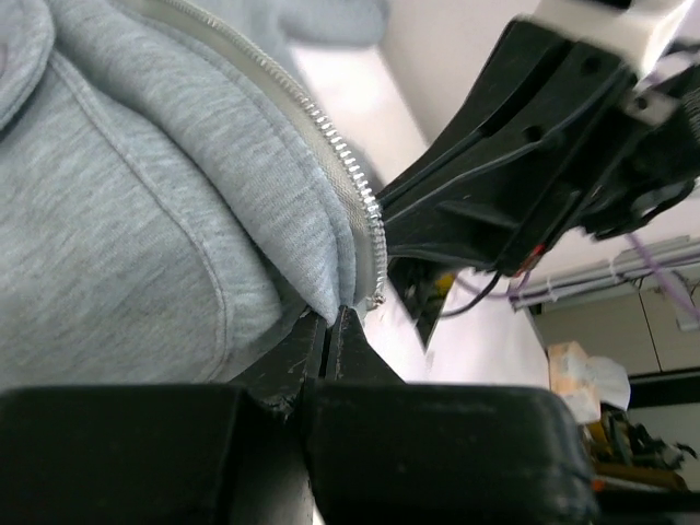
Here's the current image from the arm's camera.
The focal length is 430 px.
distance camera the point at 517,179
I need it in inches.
7.5
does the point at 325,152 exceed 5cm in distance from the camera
Yes.
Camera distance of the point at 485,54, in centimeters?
68.8
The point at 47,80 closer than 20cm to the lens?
Yes.
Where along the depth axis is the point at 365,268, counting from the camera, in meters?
0.135
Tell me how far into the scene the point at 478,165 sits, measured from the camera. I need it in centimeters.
16.7
